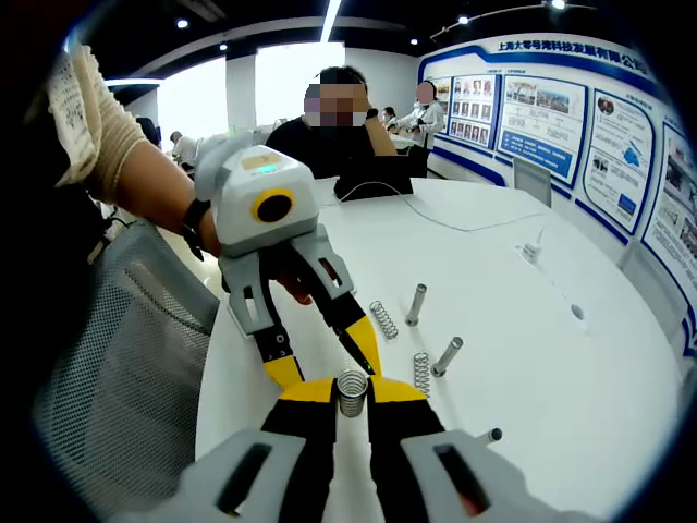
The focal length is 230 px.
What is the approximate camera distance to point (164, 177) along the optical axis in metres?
0.184

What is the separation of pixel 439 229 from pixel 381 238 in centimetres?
14.1

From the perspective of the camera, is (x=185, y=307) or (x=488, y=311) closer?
(x=185, y=307)

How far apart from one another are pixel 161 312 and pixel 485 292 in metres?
0.468

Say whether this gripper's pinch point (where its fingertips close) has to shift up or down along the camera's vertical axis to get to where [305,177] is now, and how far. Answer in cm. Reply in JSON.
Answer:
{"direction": "up", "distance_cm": 11.8}

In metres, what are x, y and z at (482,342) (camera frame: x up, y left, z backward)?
(-0.092, -0.163, -0.245)

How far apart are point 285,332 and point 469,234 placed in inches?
17.83

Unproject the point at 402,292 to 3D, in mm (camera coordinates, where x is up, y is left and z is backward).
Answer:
(-32, -70, -316)

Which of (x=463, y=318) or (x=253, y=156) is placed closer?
(x=253, y=156)

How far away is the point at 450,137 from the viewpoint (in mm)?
3019

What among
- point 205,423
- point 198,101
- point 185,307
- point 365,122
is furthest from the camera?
point 198,101

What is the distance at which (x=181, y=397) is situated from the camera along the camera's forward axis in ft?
0.621

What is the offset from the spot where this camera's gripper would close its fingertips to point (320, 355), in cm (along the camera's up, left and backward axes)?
(-3.2, 3.9, -11.0)

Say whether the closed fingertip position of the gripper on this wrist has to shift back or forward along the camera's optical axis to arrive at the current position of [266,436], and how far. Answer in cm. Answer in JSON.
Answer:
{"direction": "back", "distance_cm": 7.6}

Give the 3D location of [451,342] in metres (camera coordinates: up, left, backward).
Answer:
(-0.066, -0.089, -0.186)

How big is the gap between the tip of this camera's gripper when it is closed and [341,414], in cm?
9.5

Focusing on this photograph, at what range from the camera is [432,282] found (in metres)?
0.333

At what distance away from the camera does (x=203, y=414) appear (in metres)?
0.163

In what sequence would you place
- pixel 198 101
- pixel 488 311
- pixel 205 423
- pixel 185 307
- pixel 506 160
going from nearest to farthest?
pixel 205 423 → pixel 185 307 → pixel 488 311 → pixel 506 160 → pixel 198 101

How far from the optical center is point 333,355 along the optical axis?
23.7 centimetres

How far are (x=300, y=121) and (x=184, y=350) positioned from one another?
0.801 meters

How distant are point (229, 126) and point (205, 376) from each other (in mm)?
4851

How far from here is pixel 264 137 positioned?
11.710 feet

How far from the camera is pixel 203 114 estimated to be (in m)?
3.004

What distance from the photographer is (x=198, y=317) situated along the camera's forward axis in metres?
0.267

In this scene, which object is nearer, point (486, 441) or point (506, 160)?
point (486, 441)

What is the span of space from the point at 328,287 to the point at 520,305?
31.3 cm
